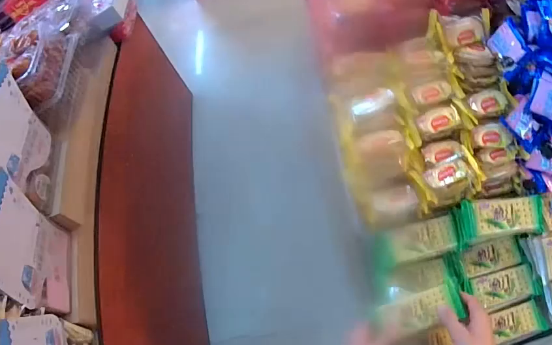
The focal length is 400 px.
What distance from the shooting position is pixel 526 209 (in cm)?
54.6

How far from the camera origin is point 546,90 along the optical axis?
1.599ft

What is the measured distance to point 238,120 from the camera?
2.04 meters

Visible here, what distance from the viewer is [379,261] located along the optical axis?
2.151ft

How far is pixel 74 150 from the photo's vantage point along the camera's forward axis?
3.470ft

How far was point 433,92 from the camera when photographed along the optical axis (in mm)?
559
